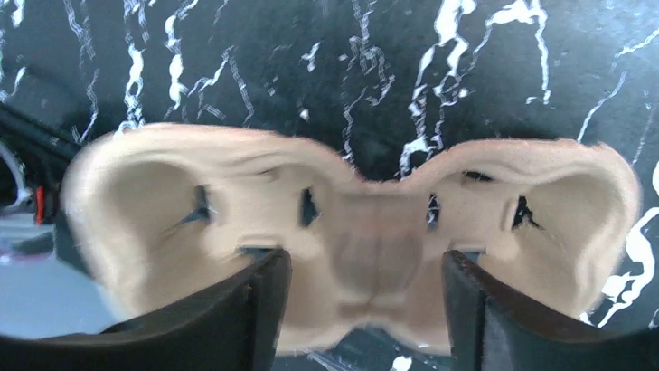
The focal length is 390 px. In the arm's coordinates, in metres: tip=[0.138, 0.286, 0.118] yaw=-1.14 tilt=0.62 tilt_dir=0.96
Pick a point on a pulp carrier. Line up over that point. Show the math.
Pulp carrier: at (560, 199)
Going straight down, the gripper lands at: (365, 256)
Offset right in the image ≈ 0.070 m
Offset up in the image ≈ 0.016 m
Image right, in the arm's axes = (cos(yaw), sin(yaw)) = (cos(-1.14), sin(-1.14)) = (0.418, -0.909)
Image up, in the arm's axes = (-sin(yaw), cos(yaw)) = (0.909, 0.418)
Move = offset right · image right + offset up · image up = 0.070 · (0.418, -0.909) + 0.016 · (0.909, 0.418) = (0.044, -0.057) m
Target = tip + move = (0.138, 0.286) + (0.044, -0.057) = (0.182, 0.229) m
Distance to move = √(0.044² + (-0.057)²) = 0.072 m
Lined up already (within 0.02 m)? 0.072 ≥ 0.02, so no
